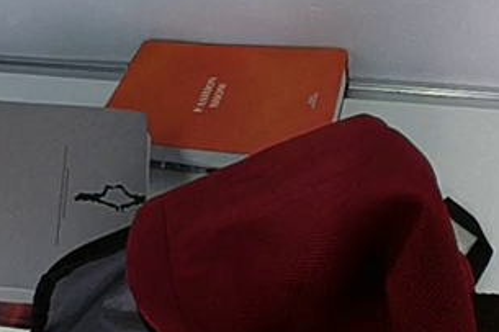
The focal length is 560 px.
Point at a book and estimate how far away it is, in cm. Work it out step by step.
Location: (221, 103)
Endpoints: (108, 102), (337, 113)
Span in the image = √((337 − 108)² + (113 − 102)²) = 229 px
True span ≈ 26.9 cm
Depth = focal length × true span / span in the image = 560 × 26.9 / 229 = 65.8 cm
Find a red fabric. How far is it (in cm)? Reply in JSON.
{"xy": [308, 262], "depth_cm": 14.5}
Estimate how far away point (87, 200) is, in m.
0.474
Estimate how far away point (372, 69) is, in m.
0.667
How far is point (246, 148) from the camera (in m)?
0.573
